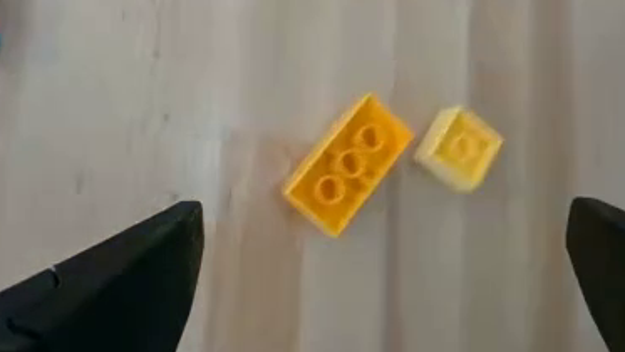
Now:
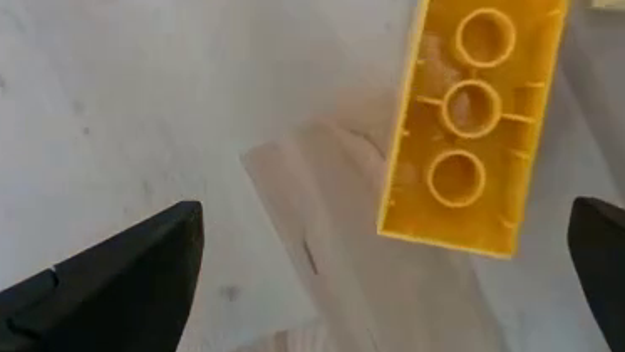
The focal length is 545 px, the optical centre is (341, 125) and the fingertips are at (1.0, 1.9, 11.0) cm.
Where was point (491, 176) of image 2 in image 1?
[345, 198]
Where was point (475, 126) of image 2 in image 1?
[349, 171]
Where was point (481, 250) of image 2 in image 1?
[324, 227]
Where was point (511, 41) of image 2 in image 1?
[380, 145]
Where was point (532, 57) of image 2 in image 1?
[384, 158]
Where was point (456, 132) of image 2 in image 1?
[340, 169]
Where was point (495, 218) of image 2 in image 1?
[338, 216]
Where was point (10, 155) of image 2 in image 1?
[101, 54]
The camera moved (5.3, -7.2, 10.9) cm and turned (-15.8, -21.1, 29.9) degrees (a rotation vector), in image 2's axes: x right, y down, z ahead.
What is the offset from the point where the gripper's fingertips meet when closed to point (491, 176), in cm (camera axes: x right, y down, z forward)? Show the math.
In image 1: (345, 198)
Lens distortion: small
Corrected for the turn = (345, 198) rotated by (15.8, 21.1, -29.9) degrees = (547, -16)
Shift in y = -16 - 176 = -192 px
Pixels from centre = -16 - 125 = -141 px
Depth = (focal length * move down - pixels from centre * move ahead) / shift = (545 * (-7.2) - (-141) * 10.9) / (-192) = (-3924 - (-1536.9)) / (-192) = -2387.1 / (-192) = 12.4 cm
Right of the camera = (x - centre x) * depth / focal length = (491 - 341) * 12.4 / 545 = 3.4 cm
Down from the camera = (y - centre y) * depth / focal length = (176 - 125) * 12.4 / 545 = 1.2 cm
From the fingertips = (right, down, depth) - fingertips = (3.4, 1.2, 12.4) - (1.0, 1.9, 11.0) = (2.4, -0.7, 1.4) cm
Between the fingers? no
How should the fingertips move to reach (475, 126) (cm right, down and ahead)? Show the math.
In image 1: (349, 171)
Lens distortion: small
Corrected for the turn = (349, 171) rotated by (15.8, 21.1, -29.9) degrees = (537, -45)
Shift in y = -45 - 126 = -171 px
Pixels from centre = -45 - 125 = -170 px
Depth = (focal length * move down - pixels from centre * move ahead) / shift = (545 * (-7.2) - (-170) * 10.9) / (-171) = (-3924 - (-1853)) / (-171) = -2071 / (-171) = 12.1 cm
Right of the camera = (x - centre x) * depth / focal length = (475 - 341) * 12.1 / 545 = 3.0 cm
Down from the camera = (y - centre y) * depth / focal length = (126 - 125) * 12.1 / 545 = 0.0 cm
From the fingertips = (right, down, depth) - fingertips = (3.0, 0.0, 12.1) - (1.0, 1.9, 11.0) = (2.0, -1.9, 1.1) cm
Between the fingers? no
